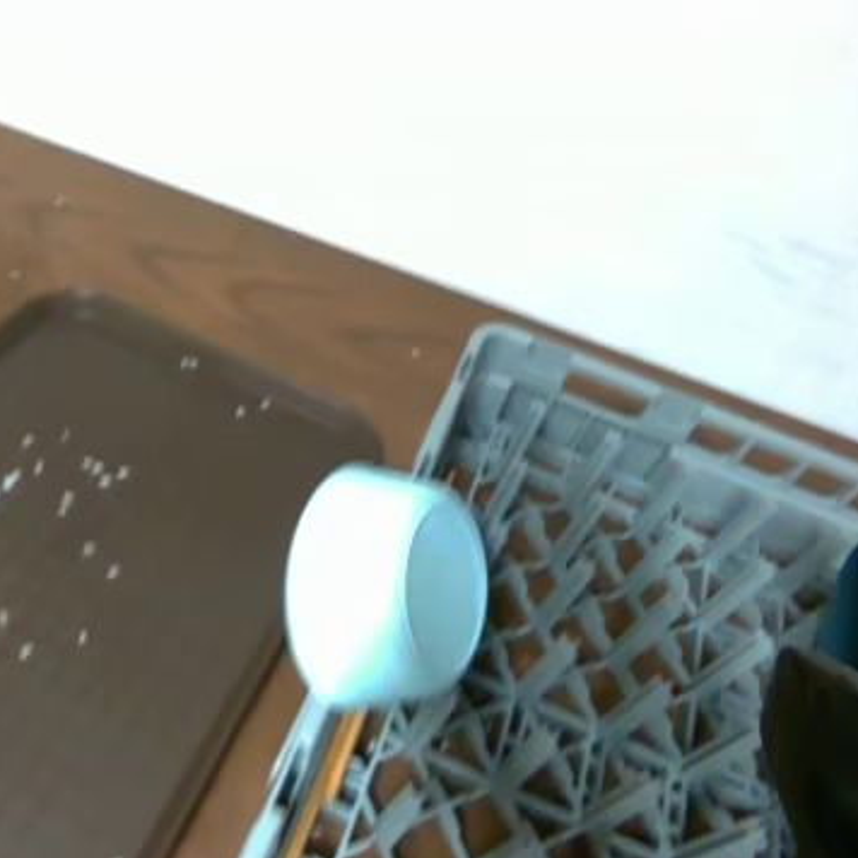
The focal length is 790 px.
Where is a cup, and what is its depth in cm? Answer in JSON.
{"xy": [386, 555], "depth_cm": 34.1}
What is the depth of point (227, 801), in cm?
41.7
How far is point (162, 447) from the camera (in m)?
0.552
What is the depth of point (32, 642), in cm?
45.0
